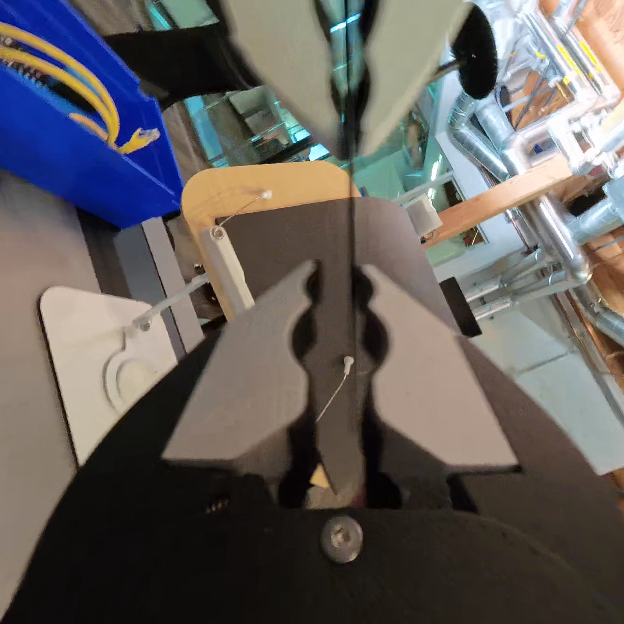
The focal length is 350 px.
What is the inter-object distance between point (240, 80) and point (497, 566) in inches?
55.30

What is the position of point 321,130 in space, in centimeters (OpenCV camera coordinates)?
(0.4, -6.0, 11.3)

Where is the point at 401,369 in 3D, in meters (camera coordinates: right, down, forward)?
(0.022, 0.014, 0.082)

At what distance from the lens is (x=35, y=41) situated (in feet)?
0.93

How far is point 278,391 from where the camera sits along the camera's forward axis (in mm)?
79

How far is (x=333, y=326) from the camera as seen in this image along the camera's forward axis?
0.38 metres

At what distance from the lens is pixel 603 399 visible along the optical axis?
3.80 m

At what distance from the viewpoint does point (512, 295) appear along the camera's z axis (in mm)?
3938

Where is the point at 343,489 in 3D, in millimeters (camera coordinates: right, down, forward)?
(32, 167, 334)

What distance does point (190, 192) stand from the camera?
341 mm

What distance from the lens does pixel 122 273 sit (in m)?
0.47

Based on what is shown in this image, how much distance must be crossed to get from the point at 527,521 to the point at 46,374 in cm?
37.4

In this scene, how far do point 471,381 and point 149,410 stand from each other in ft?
0.23

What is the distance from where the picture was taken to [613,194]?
2.00 meters

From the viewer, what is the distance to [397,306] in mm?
104
